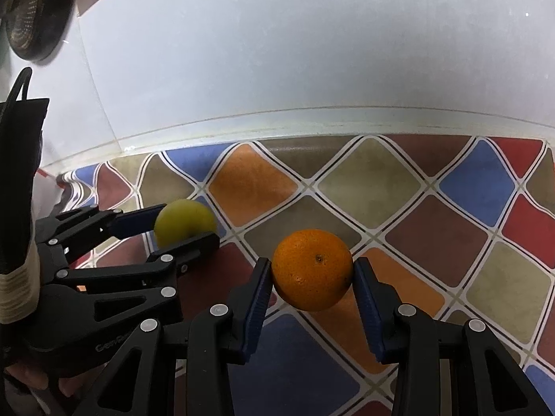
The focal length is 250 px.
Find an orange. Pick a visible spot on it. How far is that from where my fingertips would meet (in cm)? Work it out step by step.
Where the fingertips would meet: pixel (314, 265), depth: about 12.9 cm
Orange: pixel (312, 264), depth: about 10.6 cm
Ahead = object depth - fingertip depth = 10.6 - 12.9 = -2.3 cm
Right of the fingertips: about -0.1 cm
Down from the fingertips: about -0.7 cm
Distance = sqrt(ahead^2 + right^2 + down^2) = sqrt((-2.3)^2 + (-0.1)^2 + (-0.7)^2) = 2.4 cm
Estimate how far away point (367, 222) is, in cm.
18.2
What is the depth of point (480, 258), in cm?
14.4
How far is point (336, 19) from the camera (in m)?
0.16
